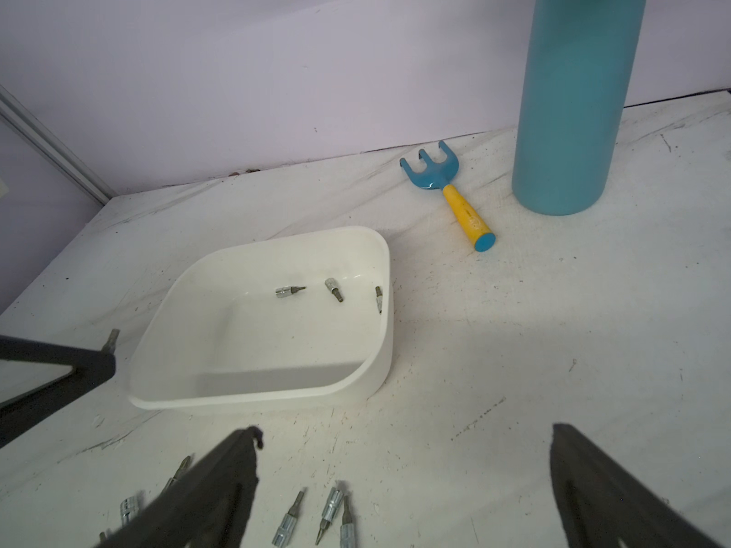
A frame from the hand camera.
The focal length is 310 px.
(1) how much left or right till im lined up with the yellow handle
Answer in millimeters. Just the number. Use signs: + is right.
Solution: 84
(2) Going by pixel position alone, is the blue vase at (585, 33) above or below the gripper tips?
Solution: above
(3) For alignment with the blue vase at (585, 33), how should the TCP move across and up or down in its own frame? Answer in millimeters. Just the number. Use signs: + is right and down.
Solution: [137, -132]
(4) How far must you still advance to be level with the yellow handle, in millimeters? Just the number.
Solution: 251
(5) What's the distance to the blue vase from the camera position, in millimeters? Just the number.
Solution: 230
